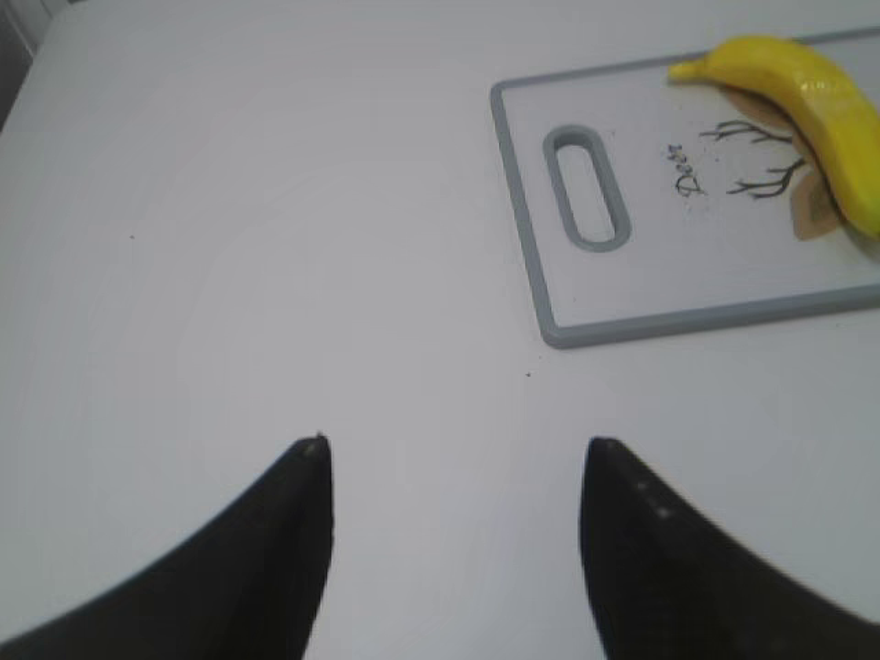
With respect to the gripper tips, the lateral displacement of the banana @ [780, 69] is 21.3 centimeters right.
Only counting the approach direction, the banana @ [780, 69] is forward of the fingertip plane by 36.8 centimeters.
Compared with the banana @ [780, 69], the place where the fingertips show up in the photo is lower.
